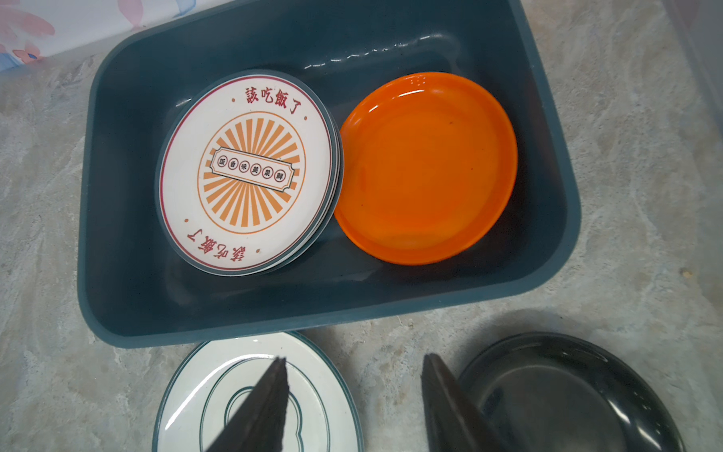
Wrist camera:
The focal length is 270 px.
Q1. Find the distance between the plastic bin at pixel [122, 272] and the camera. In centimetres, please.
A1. 22.7 cm

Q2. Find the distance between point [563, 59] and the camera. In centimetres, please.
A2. 25.4 cm

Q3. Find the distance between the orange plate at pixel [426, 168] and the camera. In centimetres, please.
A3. 23.2 cm

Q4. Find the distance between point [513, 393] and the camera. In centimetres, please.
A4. 20.7 cm

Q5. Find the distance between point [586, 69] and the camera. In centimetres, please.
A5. 25.0 cm

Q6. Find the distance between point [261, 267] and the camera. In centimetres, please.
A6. 22.2 cm

